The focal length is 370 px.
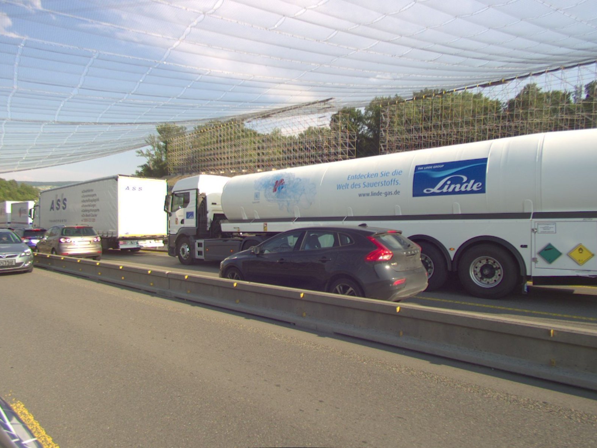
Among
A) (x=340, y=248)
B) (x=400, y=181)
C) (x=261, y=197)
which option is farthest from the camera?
(x=261, y=197)

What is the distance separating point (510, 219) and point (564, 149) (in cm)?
148

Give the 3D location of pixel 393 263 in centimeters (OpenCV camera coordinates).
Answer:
(135, 54, 526)

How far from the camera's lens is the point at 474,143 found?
7.96 meters

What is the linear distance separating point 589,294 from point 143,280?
945 centimetres

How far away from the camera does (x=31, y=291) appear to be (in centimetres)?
854

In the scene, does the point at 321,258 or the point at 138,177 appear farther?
the point at 138,177

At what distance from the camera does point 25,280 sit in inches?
412

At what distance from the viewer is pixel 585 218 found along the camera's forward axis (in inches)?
249

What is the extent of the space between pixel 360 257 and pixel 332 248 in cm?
97

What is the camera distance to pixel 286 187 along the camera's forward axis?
428 inches

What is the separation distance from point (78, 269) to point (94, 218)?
383 inches

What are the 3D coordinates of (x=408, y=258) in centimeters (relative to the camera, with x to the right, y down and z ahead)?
(154, 48, 525)

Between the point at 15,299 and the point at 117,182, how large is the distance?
10994mm

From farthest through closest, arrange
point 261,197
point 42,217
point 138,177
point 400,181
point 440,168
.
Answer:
point 42,217 → point 138,177 → point 261,197 → point 400,181 → point 440,168

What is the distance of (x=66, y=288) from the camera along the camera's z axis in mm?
9042

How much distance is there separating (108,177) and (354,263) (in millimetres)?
17142

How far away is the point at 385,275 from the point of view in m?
5.34

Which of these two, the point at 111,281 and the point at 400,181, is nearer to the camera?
the point at 400,181

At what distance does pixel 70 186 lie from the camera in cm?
2280

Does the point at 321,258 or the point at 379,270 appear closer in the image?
the point at 379,270

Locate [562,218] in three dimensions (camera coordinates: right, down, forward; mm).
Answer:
(4571, -97, 6492)

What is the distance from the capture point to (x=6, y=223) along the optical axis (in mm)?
37762
